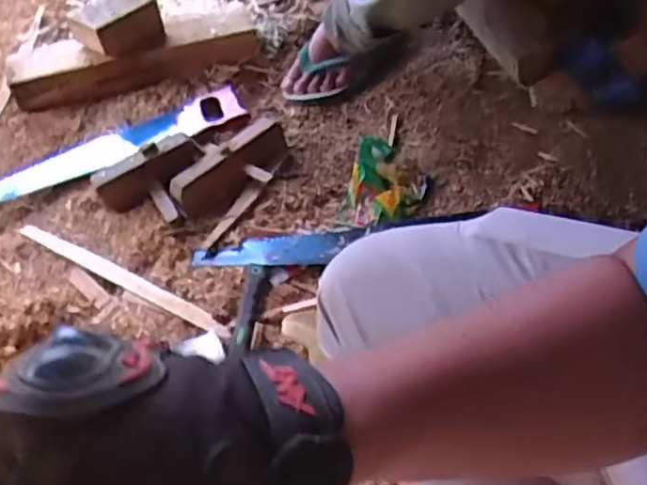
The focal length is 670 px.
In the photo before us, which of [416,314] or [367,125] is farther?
[367,125]

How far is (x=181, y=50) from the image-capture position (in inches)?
44.52

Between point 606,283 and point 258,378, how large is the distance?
0.202 metres

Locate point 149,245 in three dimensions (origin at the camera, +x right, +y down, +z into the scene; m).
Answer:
(-0.237, 0.004, 0.920)

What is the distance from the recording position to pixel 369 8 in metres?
0.848

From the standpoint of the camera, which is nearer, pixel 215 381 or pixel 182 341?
pixel 215 381

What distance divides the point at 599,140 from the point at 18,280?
830 mm

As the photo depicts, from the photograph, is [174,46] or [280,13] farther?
[280,13]

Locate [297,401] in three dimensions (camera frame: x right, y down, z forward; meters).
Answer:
(-0.009, 0.058, 0.245)

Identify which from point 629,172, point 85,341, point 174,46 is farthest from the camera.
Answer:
point 174,46

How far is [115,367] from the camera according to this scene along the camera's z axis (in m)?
0.234

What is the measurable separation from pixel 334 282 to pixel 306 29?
2.402 ft

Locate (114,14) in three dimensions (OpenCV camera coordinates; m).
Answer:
(-0.331, -0.361, 1.073)

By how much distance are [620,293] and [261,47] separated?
37.05 inches

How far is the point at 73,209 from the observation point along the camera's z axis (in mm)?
974

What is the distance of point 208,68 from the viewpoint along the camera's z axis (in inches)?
44.33

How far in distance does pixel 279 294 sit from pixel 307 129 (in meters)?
0.315

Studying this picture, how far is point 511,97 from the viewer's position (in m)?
1.025

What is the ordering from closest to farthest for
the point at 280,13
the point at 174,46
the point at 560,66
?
the point at 560,66 → the point at 174,46 → the point at 280,13

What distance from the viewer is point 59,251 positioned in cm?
92.5

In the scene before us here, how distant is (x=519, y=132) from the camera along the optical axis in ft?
3.243

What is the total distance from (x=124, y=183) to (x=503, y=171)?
1.748 feet

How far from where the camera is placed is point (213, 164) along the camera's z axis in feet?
3.127
